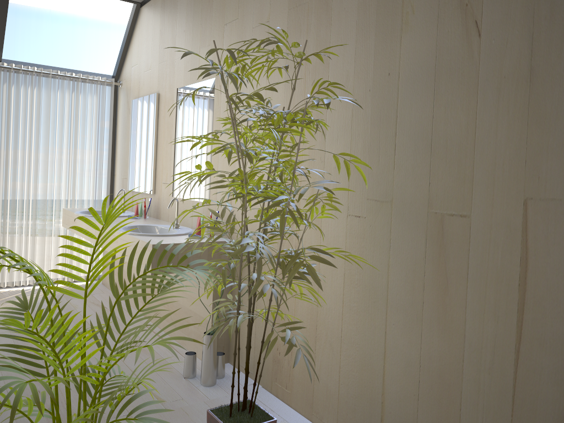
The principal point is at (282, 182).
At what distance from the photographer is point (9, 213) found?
4.55m

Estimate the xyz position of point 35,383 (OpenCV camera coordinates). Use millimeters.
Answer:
(-1346, 1100, 2663)

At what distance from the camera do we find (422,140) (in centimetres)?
190

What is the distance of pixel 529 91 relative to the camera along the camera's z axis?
156 cm

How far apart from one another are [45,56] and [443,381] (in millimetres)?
14646

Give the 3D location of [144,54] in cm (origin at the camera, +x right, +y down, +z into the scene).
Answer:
(-128, -118, 452)

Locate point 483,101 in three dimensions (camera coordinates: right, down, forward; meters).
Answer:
(0.70, -0.28, 1.69)

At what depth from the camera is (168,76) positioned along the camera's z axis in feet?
13.2

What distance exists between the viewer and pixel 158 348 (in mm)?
3267

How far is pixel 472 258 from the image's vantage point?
1703 millimetres

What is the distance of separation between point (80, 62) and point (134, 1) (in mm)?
10686

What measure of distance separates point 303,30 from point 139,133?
2.45 m

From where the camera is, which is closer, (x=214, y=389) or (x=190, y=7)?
(x=214, y=389)

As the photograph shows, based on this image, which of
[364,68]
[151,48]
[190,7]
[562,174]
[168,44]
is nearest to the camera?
[562,174]

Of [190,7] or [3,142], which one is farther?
[3,142]

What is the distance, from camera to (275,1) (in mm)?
2757

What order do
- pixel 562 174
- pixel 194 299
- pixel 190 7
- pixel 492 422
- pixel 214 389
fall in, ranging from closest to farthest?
pixel 562 174 < pixel 492 422 < pixel 214 389 < pixel 194 299 < pixel 190 7

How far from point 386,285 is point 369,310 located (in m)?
0.16

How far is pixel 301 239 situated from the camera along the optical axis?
1.82m

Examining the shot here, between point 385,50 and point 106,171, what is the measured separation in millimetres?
3755

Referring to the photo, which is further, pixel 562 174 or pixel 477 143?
pixel 477 143

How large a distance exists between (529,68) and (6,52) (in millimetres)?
14790

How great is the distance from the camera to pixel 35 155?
15.3 feet
